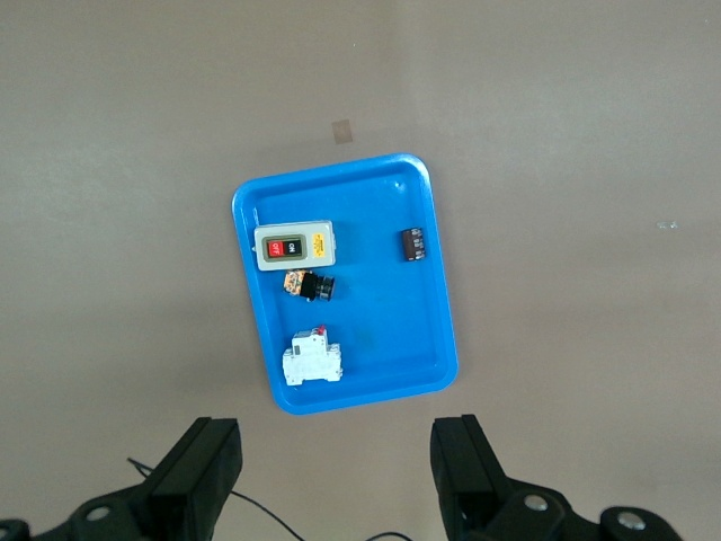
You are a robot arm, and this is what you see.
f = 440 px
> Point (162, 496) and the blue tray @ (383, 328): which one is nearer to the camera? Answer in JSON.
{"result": "point (162, 496)"}
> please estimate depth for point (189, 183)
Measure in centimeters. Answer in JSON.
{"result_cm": 59.8}
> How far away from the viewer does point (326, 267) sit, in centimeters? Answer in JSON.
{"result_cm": 61.8}
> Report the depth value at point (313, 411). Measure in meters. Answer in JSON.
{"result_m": 0.627}
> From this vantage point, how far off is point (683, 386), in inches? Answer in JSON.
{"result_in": 25.7}
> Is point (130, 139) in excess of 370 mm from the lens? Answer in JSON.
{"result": true}
